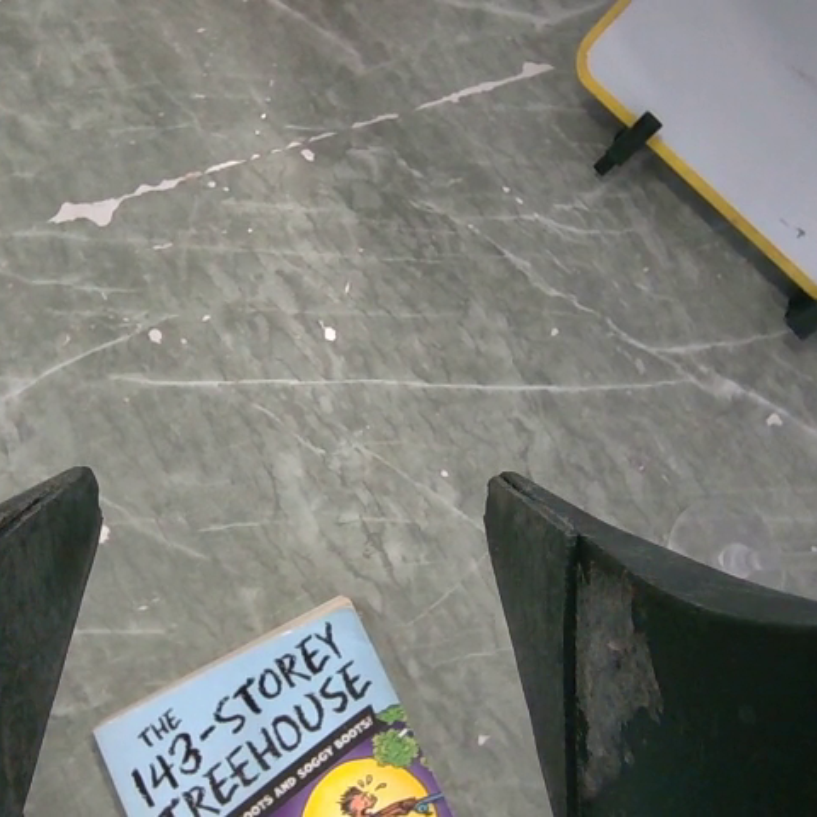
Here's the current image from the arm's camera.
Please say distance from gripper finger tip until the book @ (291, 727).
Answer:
The fingertips are 0.20 metres from the book @ (291, 727).
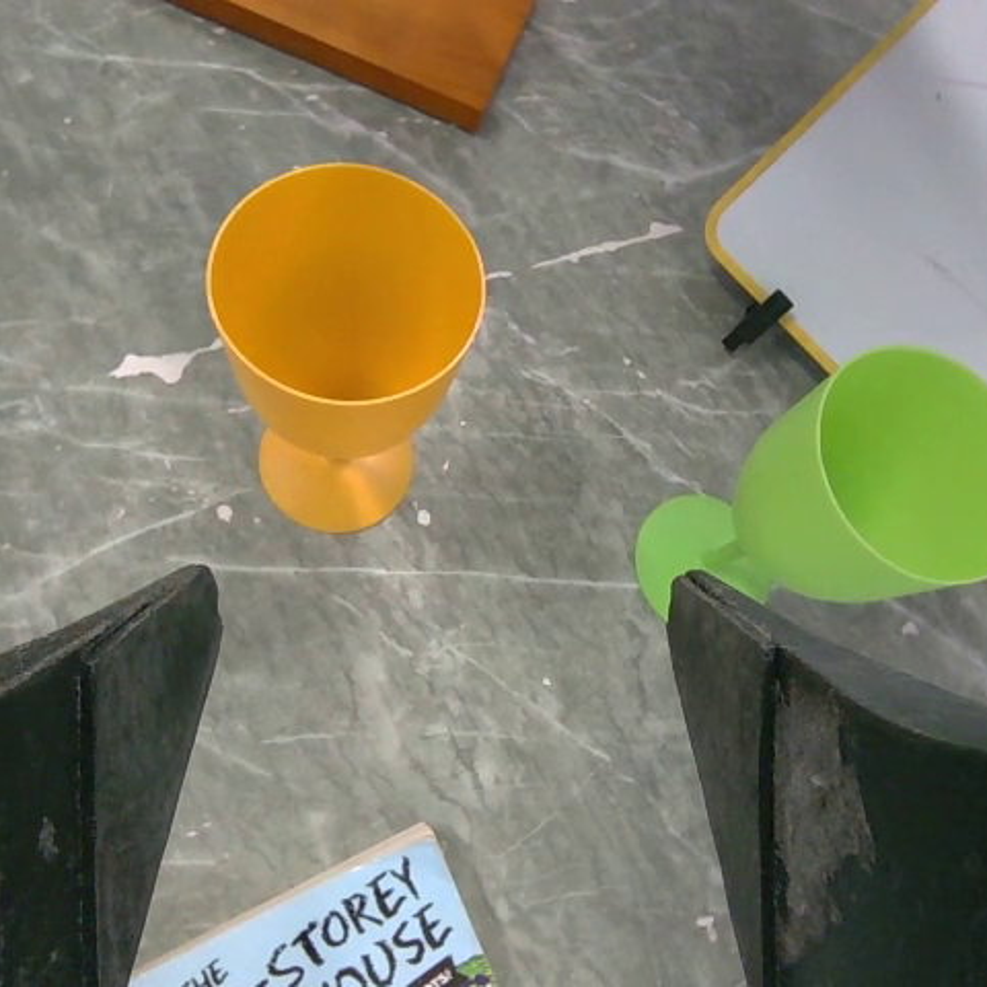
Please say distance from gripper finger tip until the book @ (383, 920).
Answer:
The fingertips are 0.23 metres from the book @ (383, 920).
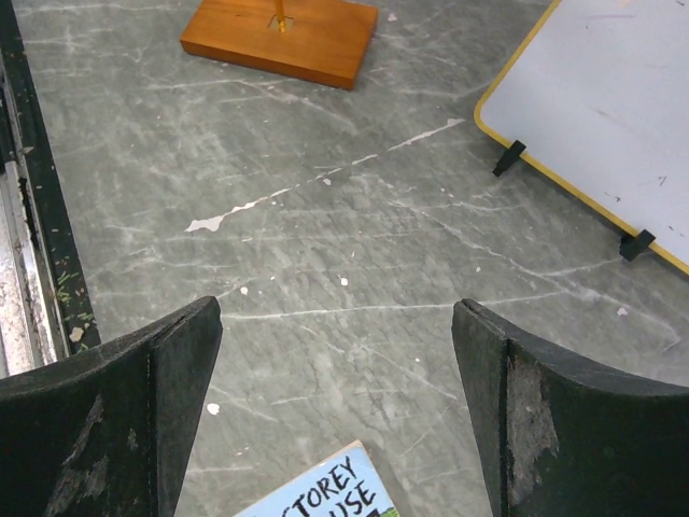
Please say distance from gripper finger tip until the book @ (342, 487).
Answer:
The fingertips are 0.23 metres from the book @ (342, 487).
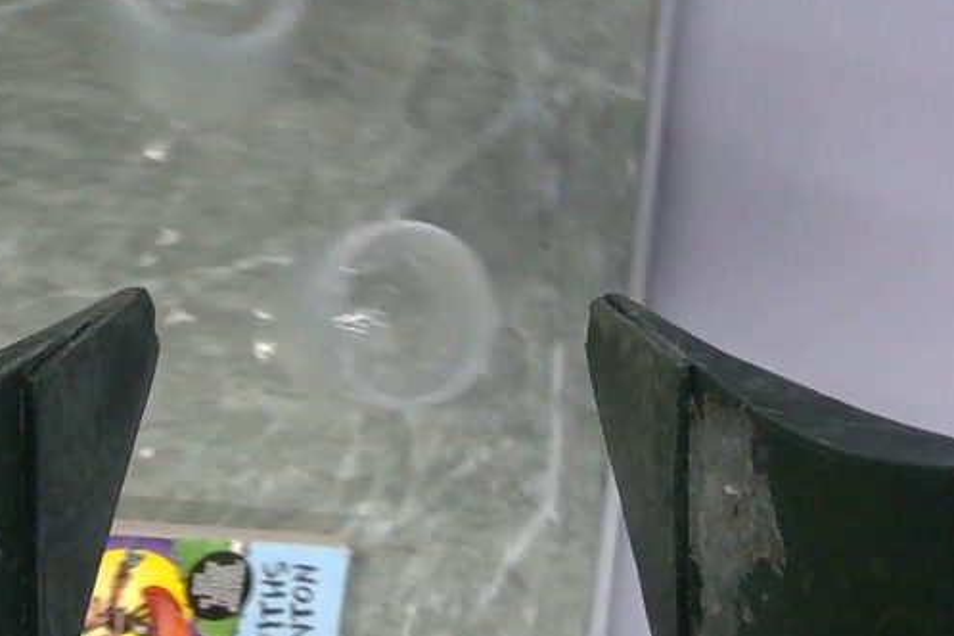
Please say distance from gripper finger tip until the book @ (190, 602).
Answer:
The fingertips are 0.27 metres from the book @ (190, 602).
